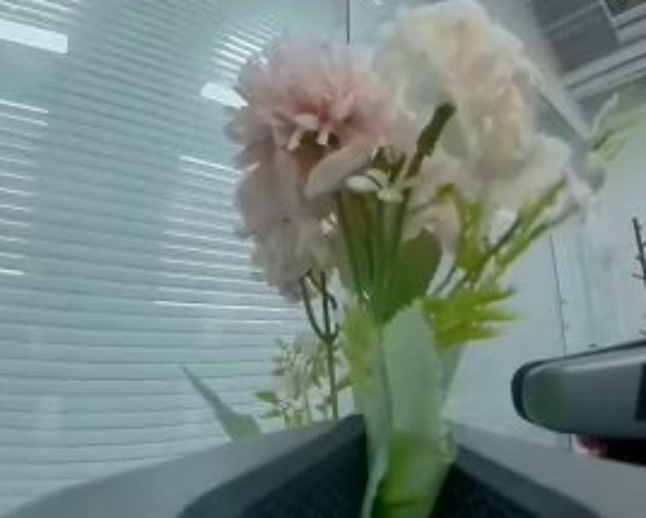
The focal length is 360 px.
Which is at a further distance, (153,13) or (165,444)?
(153,13)

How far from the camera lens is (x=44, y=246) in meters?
0.469

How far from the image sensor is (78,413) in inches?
17.99

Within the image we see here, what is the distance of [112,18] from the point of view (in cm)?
55.3

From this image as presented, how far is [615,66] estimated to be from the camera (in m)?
1.836

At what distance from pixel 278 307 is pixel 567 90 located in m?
2.730

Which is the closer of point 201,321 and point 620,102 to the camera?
point 201,321

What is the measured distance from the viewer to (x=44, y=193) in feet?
1.559

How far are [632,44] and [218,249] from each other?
2.855 m

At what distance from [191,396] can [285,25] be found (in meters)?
0.812

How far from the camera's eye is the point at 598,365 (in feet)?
0.340

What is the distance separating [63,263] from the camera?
0.481 metres

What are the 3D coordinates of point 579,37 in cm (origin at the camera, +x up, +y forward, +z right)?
(174.3, 211.8, 196.4)

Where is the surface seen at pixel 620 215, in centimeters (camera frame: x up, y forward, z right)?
(28.9, 202.8, 206.7)

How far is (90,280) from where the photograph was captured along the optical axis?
0.500 m

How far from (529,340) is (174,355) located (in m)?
1.103

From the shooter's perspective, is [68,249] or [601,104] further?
[601,104]
